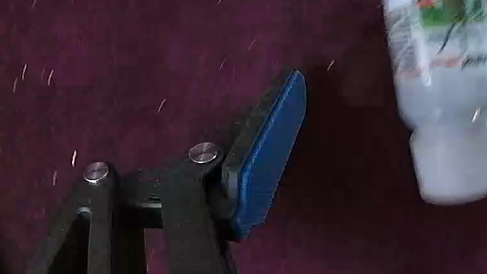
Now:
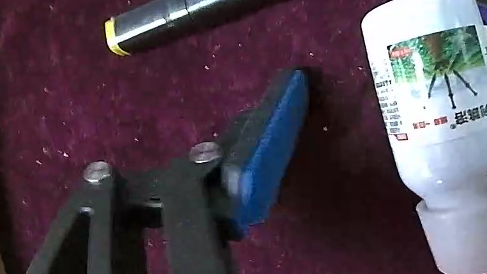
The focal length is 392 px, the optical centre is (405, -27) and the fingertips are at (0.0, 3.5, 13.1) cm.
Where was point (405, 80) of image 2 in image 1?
[425, 26]
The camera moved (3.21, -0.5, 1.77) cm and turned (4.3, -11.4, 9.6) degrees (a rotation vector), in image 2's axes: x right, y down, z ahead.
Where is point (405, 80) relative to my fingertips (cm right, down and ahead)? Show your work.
Match in image 1: (425, 26)
Lens distortion: small
With the camera's turn undone = (425, 26) rotated by (-4.3, 11.4, -9.6) degrees = (517, 48)
Disparity in x = 517 - 405 = 112 px
Pixels from centre = 517 - 405 = 112 px
Depth = (focal length · move right - pixels from centre · move ahead) / disparity = (392 · 3.21 - 112 · 1.77) / 112 = (1258.32 - 198.24) / 112 = 1060.08 / 112 = 9.5 cm
Right of the camera = (x - centre x) · depth / focal length = (405 - 405) · 9.5 / 392 = 0.0 cm
Down from the camera = (y - centre y) · depth / focal length = (80 - (-27)) · 9.5 / 392 = 2.6 cm
From the fingertips = (right, down, depth) - fingertips = (0.0, 2.6, 9.5) - (0.0, 3.5, 13.1) = (0.0, -0.9, -3.6) cm
Between the fingers? maybe
